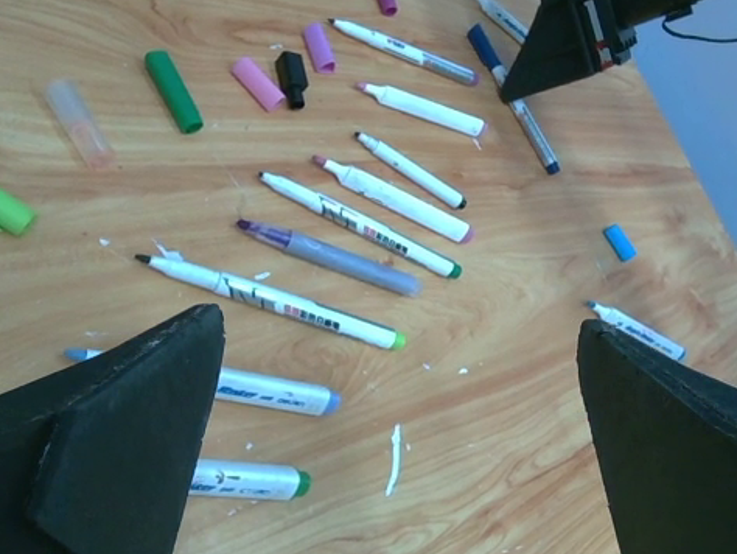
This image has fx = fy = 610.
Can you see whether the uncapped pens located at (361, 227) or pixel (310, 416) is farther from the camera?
From the camera's viewpoint, the farther of the uncapped pens located at (361, 227) and pixel (310, 416) is the uncapped pens located at (361, 227).
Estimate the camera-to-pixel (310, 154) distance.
Pixel (310, 154) has a depth from the camera of 340 mm.
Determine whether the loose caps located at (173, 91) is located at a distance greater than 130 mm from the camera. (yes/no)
yes
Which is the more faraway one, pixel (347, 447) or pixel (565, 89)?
Between pixel (347, 447) and pixel (565, 89), the object deeper in the scene is pixel (565, 89).
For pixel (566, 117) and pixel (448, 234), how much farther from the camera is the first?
Pixel (566, 117) is more remote from the camera than pixel (448, 234) by 170 mm.
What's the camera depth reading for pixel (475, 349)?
Along the camera's viewing axis, pixel (475, 349) is 353 mm out.
